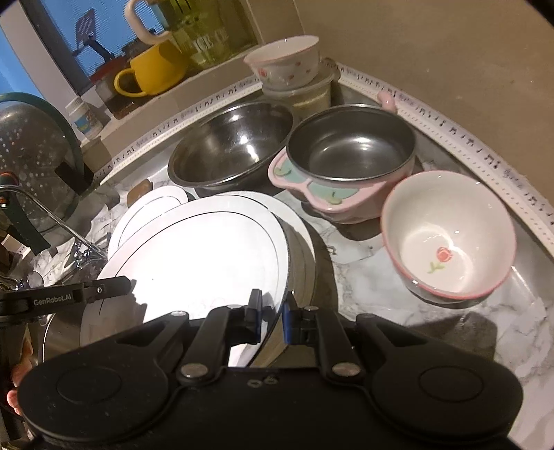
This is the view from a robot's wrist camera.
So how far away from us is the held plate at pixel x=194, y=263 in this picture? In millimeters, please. 203 millimeters or so.
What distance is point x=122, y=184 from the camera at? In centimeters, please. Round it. Close to 42 centimeters.
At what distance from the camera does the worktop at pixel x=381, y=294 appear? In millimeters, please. Approximately 200 millimeters.
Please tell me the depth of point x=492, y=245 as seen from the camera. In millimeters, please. 147 millimeters from the camera.
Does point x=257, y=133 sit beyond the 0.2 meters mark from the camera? Yes.
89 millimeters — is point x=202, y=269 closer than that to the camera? No.
